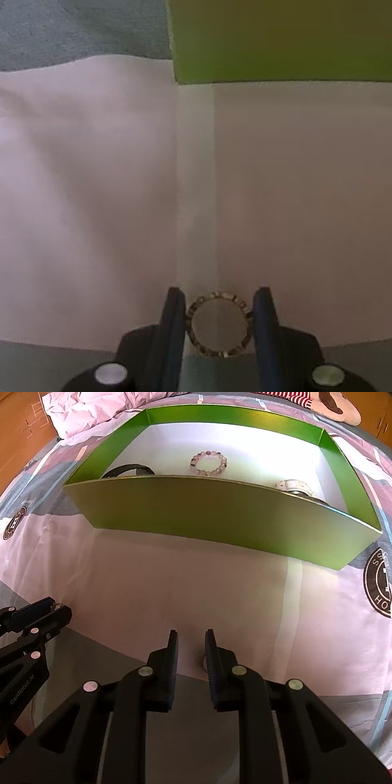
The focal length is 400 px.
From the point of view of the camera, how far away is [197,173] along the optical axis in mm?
157

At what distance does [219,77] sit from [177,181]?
0.051 m

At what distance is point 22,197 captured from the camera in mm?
158

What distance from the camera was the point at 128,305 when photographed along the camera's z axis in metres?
0.139

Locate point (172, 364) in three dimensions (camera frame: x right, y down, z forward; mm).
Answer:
(-6, 40, 89)

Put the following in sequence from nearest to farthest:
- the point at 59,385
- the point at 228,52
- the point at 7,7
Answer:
the point at 59,385 < the point at 228,52 < the point at 7,7

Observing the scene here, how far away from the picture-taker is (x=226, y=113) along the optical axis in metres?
0.168

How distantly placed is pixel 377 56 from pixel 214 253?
0.362ft

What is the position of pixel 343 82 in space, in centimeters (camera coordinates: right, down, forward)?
(6.8, -5.3, 17.2)

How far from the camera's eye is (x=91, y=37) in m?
0.190

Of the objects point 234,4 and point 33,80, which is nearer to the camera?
point 234,4

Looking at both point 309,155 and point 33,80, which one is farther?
point 33,80

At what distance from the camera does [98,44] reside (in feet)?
0.617

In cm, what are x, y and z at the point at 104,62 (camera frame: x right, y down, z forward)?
(-4.5, -6.4, 18.3)

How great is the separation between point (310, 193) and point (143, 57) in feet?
0.328

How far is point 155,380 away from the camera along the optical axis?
0.080 meters

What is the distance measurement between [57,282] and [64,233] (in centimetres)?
1.9

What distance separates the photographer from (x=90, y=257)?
0.147 meters

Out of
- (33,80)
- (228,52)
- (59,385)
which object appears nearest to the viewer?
(59,385)

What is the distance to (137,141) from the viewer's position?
16.5cm

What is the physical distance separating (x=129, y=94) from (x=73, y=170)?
43 millimetres

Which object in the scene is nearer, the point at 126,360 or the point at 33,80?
the point at 126,360

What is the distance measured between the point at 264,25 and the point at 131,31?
0.260 ft
